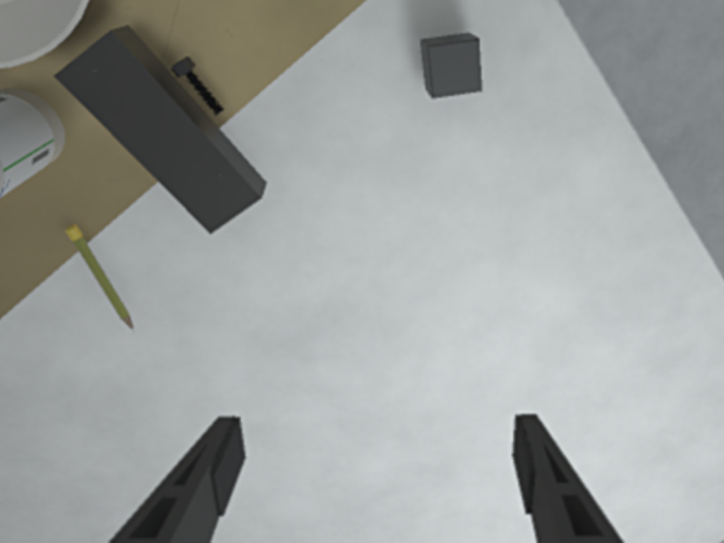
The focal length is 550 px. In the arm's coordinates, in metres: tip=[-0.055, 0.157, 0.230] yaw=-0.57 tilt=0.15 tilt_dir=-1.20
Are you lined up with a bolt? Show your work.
Bolt: pixel (198, 85)
Spot straight below the gripper: (354, 151)
Error right in the image: about -0.095 m
Error up in the image: about 0.051 m
Image right, in the arm's axes = (cos(yaw), sin(yaw)) = (cos(-0.57), sin(-0.57)) = (0.842, -0.540)
Image up, in the arm's axes = (-sin(yaw), cos(yaw)) = (0.540, 0.842)
Move = error right * image right + error up * image up = -0.095 * (0.842, -0.540) + 0.051 * (0.540, 0.842) = (-0.052, 0.094) m
Goal = tip + move = (-0.055, 0.157) + (-0.052, 0.094) = (-0.107, 0.251) m
Distance to move = sqrt((-0.052)^2 + 0.094^2) = 0.107 m
Lined up (within 0.02 m)? 0.107 >= 0.02, so no
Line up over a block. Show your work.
Block: pixel (452, 65)
Spot straight below the gripper: (354, 151)
Error right in the image: about 0.062 m
Error up in the image: about 0.062 m
Image right, in the arm's axes = (cos(yaw), sin(yaw)) = (cos(-0.57), sin(-0.57)) = (0.842, -0.540)
Image up, in the arm's axes = (-sin(yaw), cos(yaw)) = (0.540, 0.842)
Move = error right * image right + error up * image up = 0.062 * (0.842, -0.540) + 0.062 * (0.540, 0.842) = (0.086, 0.019) m
Goal = tip + move = (-0.055, 0.157) + (0.086, 0.019) = (0.031, 0.176) m
Distance to move = sqrt(0.086^2 + 0.019^2) = 0.088 m
Lined up already (within 0.02 m)? 0.088 >= 0.02, so no
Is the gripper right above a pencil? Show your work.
Pencil: pixel (98, 274)
Spot straight below the gripper: (354, 151)
Error right in the image: about -0.186 m
Error up in the image: about -0.080 m
Image right, in the arm's axes = (cos(yaw), sin(yaw)) = (cos(-0.57), sin(-0.57)) = (0.842, -0.540)
Image up, in the arm's axes = (-sin(yaw), cos(yaw)) = (0.540, 0.842)
Move = error right * image right + error up * image up = -0.186 * (0.842, -0.540) + (-0.080) * (0.540, 0.842) = (-0.200, 0.033) m
Goal = tip + move = (-0.055, 0.157) + (-0.200, 0.033) = (-0.255, 0.190) m
Distance to move = sqrt((-0.200)^2 + 0.033^2) = 0.203 m
Lined up (within 0.02 m)? 0.203 >= 0.02, so no
